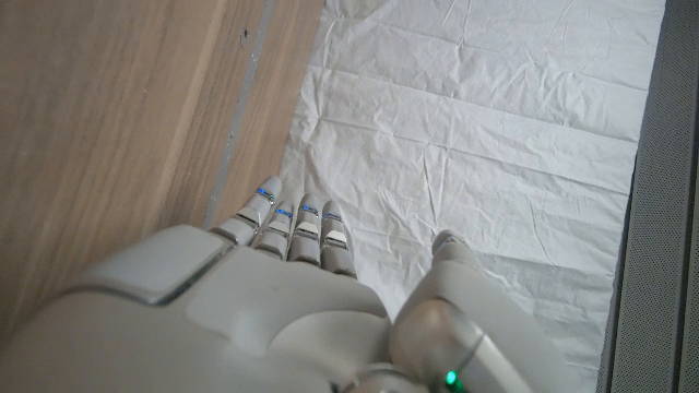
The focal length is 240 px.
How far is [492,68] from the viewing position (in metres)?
0.584

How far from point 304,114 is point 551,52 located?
62.4cm

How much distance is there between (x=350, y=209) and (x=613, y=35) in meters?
0.790

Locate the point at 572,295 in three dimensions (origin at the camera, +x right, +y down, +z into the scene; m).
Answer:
(0.534, 0.201, 0.567)

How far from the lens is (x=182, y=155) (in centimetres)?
17.5

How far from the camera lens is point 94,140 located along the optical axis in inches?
4.32

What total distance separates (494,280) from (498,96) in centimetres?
39.9

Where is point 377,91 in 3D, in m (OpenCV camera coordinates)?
(0.075, -0.236, 0.556)

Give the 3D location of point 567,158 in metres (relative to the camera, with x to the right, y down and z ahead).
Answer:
(0.540, -0.098, 0.587)

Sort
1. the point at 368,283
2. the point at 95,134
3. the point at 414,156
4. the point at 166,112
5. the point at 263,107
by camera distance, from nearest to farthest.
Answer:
1. the point at 95,134
2. the point at 166,112
3. the point at 263,107
4. the point at 368,283
5. the point at 414,156

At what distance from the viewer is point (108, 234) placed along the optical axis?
131mm

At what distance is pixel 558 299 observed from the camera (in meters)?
0.563

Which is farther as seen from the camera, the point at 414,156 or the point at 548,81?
the point at 548,81

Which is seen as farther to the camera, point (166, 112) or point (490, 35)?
point (490, 35)

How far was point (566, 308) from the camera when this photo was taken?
0.565m

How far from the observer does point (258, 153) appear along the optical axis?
334mm

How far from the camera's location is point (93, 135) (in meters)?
0.109

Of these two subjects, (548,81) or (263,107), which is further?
(548,81)

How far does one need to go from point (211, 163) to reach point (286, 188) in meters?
0.292

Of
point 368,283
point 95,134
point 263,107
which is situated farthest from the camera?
point 368,283

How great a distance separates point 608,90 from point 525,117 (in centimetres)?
23.8

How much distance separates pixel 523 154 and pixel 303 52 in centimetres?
53.9

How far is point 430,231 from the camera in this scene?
53.2cm
